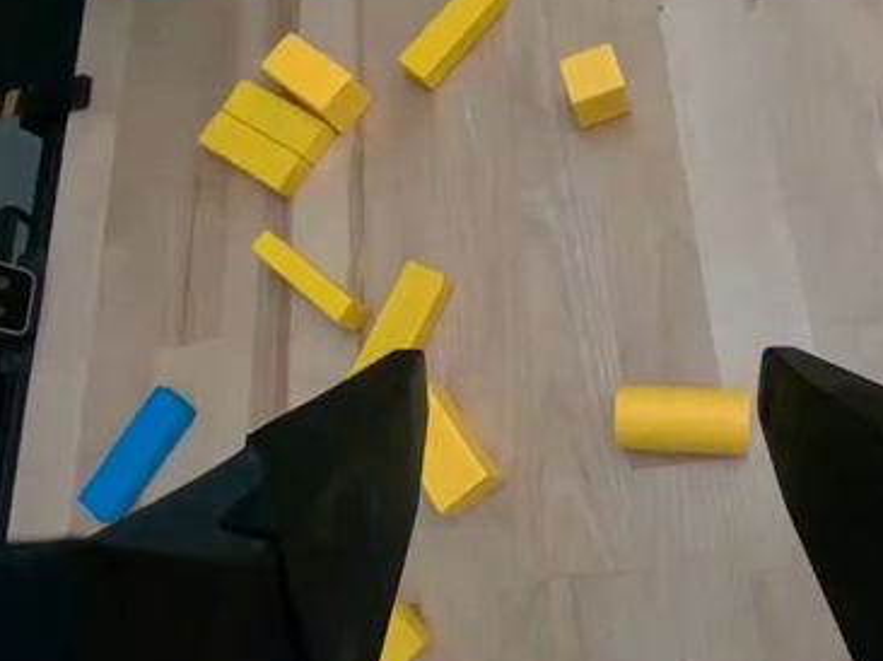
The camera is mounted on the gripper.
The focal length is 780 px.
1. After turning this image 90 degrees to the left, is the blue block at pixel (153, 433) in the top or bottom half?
bottom
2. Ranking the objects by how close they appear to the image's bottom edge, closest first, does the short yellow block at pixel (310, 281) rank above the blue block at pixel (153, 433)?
no
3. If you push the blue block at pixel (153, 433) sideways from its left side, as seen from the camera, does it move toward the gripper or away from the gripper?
toward the gripper
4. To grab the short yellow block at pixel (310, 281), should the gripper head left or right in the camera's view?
left
